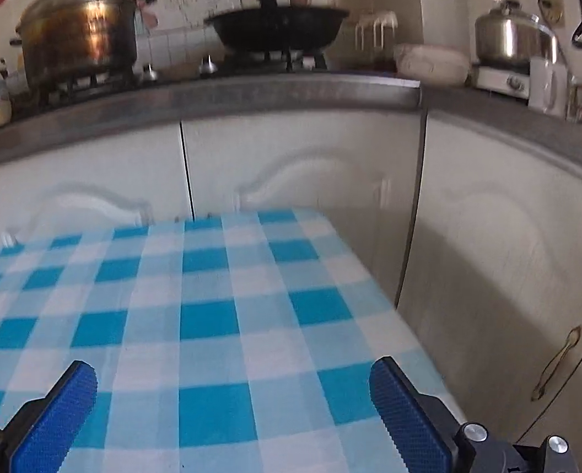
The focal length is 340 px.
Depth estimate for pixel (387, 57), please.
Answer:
That's 79.4 cm.
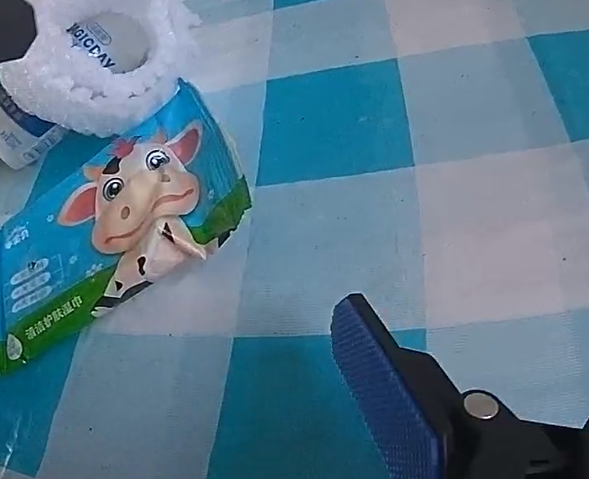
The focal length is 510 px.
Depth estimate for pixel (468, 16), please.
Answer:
That's 19.7 cm.
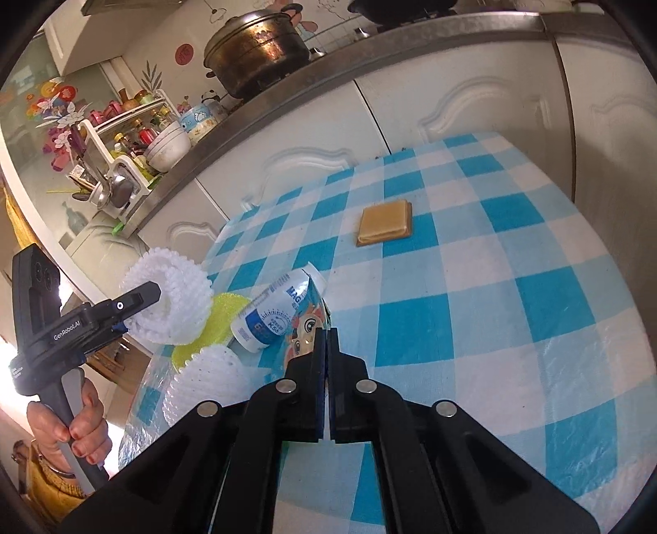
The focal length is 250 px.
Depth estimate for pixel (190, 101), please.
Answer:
That's 80.3 cm.
